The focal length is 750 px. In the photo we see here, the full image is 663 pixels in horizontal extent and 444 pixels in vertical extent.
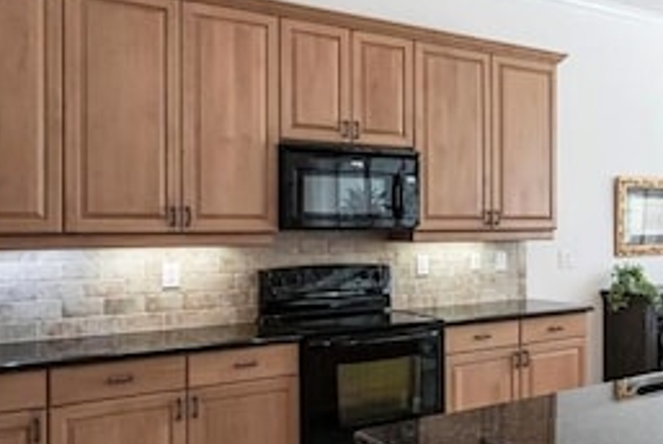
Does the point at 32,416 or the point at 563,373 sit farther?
the point at 563,373

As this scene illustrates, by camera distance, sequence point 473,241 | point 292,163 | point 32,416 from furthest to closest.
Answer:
point 473,241, point 292,163, point 32,416

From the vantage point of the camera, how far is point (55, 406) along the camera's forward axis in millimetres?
3151

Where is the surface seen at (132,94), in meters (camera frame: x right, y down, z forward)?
(-0.80, -0.54, 3.52)

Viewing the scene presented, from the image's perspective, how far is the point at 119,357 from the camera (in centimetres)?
324

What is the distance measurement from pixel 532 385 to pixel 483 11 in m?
2.41

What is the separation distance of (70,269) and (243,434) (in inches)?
42.0

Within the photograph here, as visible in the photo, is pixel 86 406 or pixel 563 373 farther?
pixel 563 373

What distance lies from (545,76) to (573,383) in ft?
6.21

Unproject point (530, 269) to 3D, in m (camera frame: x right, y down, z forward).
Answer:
(1.32, 0.32, 4.83)

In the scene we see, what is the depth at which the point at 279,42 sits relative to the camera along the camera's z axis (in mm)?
3771

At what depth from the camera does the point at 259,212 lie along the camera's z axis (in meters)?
3.75

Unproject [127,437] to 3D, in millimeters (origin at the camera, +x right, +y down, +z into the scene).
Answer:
(-761, 856, 3268)

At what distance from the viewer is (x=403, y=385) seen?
3.69 m

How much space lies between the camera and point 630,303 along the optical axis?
15.7 feet

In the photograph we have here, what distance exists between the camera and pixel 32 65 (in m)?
3.35

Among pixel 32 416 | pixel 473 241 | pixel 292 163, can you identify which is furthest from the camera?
pixel 473 241

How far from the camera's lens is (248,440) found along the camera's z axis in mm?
3456

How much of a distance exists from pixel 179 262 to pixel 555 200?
7.80 ft

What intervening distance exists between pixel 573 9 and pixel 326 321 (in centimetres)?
291

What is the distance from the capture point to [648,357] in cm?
468

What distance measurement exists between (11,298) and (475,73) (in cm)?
252

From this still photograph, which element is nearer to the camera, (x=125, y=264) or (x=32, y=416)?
(x=32, y=416)
